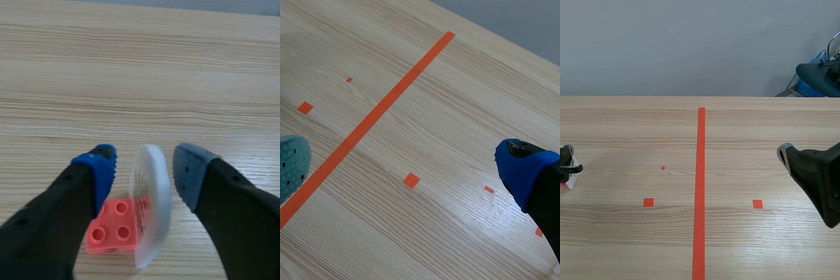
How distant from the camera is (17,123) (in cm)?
20.4

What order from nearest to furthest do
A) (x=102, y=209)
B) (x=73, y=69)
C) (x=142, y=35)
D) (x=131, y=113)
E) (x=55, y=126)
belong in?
(x=102, y=209), (x=55, y=126), (x=131, y=113), (x=73, y=69), (x=142, y=35)

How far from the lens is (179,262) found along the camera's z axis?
0.16 metres

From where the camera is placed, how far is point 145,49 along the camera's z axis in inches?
11.33

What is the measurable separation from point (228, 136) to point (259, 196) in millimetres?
147

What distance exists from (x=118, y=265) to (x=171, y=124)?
0.433 ft

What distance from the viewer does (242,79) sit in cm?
27.8

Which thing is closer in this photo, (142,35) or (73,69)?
(73,69)

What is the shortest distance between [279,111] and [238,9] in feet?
3.64

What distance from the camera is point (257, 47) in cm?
32.1

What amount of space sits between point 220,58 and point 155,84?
10.3 cm

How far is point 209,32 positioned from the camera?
1.077ft

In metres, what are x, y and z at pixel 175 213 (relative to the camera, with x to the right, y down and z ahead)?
(0.027, 0.056, 0.177)

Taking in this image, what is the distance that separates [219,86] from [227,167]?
17.9 cm

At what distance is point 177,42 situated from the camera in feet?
1.00

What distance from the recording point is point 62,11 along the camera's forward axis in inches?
12.38

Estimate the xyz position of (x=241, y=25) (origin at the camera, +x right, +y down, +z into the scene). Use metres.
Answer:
(0.151, -0.171, 0.351)

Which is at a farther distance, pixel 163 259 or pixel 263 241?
pixel 163 259

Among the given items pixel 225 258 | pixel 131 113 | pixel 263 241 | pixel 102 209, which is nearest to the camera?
pixel 263 241

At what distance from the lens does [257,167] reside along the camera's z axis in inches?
8.25

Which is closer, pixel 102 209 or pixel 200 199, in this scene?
pixel 200 199

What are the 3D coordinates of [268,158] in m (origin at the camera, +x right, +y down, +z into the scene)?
(0.118, 0.018, 0.217)
